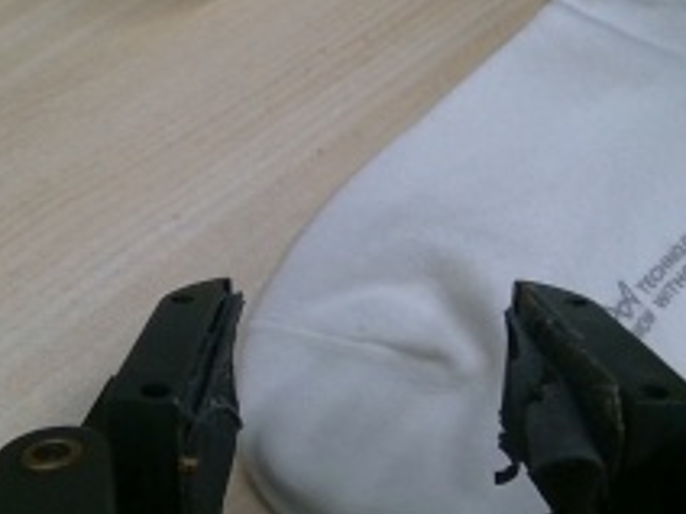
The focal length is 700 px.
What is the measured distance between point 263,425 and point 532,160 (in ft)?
0.27

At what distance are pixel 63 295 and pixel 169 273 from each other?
0.067 ft

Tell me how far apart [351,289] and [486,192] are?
3.7 centimetres

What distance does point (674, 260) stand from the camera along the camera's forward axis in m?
0.15

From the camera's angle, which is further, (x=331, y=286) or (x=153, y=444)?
(x=331, y=286)

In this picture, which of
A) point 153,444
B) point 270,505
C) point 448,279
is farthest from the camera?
point 448,279

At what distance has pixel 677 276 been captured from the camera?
0.15m

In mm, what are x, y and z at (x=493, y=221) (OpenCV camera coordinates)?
(31, -7, 147)

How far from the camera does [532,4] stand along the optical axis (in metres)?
0.18

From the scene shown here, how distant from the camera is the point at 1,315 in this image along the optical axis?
4.99 inches

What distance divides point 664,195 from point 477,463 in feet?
0.26

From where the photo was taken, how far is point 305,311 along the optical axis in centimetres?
13.3

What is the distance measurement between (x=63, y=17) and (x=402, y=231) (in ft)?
0.31

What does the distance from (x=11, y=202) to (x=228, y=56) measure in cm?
5.8

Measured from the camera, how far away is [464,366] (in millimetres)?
133

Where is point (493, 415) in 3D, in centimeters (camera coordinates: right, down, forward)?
(2.8, 2.9, 12.9)

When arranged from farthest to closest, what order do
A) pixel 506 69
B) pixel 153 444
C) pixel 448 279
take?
pixel 506 69 > pixel 448 279 > pixel 153 444

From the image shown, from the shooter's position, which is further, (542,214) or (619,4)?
(619,4)

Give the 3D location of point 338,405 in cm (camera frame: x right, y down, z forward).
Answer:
(-0.1, 2.7, 12.6)

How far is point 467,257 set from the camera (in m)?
0.14

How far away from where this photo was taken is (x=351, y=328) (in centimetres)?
13.3

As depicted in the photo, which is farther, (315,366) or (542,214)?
(542,214)

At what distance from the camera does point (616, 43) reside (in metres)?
0.17
